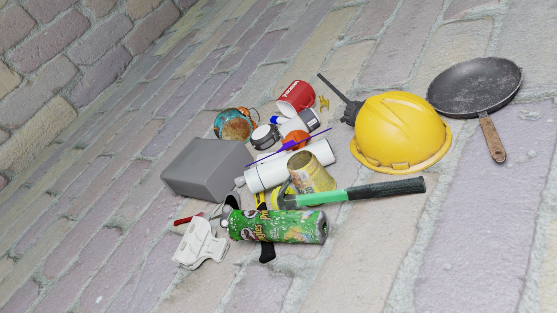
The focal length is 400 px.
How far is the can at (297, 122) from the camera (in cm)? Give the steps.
Edges: (282, 137), (317, 114)
Actual size across the view ~ 12.2 cm
Size in pixels = sqrt((317 - 282)**2 + (137 - 114)**2) = 42 px
Distance from the camera = focal length * actual size / size in pixels = 400 * 12.2 / 42 = 116.2 cm
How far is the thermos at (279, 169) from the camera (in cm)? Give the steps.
Edges: (245, 183), (332, 149)
Actual size across the view ~ 23.7 cm
Size in pixels = sqrt((332 - 245)**2 + (183 - 149)**2) = 93 px
Distance from the camera = focal length * actual size / size in pixels = 400 * 23.7 / 93 = 101.9 cm
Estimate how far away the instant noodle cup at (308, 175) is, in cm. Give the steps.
Edges: (299, 151), (319, 192)
Actual size across the view ~ 10.8 cm
Size in pixels = sqrt((319 - 299)**2 + (192 - 151)**2) = 46 px
Distance from the camera = focal length * actual size / size in pixels = 400 * 10.8 / 46 = 93.9 cm
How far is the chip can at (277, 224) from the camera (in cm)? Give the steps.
Edges: (227, 225), (327, 227)
Actual size across the view ~ 22.1 cm
Size in pixels = sqrt((327 - 227)**2 + (227 - 225)**2) = 100 px
Distance from the camera = focal length * actual size / size in pixels = 400 * 22.1 / 100 = 88.4 cm
